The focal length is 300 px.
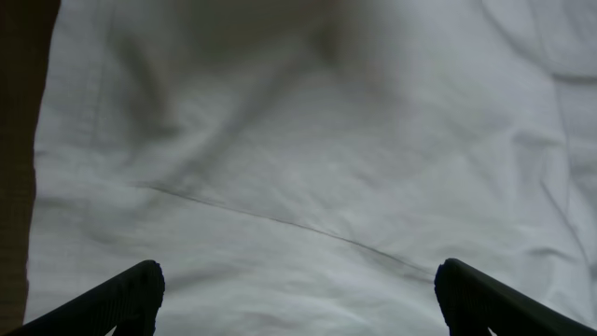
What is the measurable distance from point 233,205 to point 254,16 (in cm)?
9.8

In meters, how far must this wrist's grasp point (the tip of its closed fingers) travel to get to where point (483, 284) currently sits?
0.051

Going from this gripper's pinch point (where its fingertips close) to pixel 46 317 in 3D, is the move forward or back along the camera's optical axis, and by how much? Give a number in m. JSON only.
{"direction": "back", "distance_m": 0.036}

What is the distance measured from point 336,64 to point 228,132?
7.0 centimetres

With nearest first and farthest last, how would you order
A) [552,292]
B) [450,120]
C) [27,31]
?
1. [27,31]
2. [450,120]
3. [552,292]

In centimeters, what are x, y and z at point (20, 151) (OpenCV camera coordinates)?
(-12.4, -0.8, 13.3)

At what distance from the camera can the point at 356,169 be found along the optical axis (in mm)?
185

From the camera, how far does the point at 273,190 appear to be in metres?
0.172

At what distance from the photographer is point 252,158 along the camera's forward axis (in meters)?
0.164

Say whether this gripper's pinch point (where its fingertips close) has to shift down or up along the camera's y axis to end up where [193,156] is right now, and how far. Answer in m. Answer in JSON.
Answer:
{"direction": "up", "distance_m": 0.040}

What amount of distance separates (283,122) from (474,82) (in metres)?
0.132

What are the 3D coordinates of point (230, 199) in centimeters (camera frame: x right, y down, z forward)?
(-3.8, 1.7, 16.6)

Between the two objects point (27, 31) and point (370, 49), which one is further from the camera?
point (370, 49)

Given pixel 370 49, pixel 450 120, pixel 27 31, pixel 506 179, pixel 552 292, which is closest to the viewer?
pixel 27 31

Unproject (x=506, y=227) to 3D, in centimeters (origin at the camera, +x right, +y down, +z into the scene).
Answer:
(16.3, 4.6, 23.8)

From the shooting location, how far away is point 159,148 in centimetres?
14.9

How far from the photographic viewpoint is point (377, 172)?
19.0cm

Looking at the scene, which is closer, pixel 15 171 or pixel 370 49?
pixel 15 171

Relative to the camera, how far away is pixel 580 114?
235 mm

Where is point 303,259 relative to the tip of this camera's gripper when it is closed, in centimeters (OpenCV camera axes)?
(0.3, 2.2, 9.3)

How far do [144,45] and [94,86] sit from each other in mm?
29

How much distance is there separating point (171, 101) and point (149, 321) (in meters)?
0.099

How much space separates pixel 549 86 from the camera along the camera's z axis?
0.219 m

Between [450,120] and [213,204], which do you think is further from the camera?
[450,120]

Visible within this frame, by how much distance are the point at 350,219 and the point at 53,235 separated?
157 mm

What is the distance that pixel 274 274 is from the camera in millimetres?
184

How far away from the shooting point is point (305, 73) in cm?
16.3
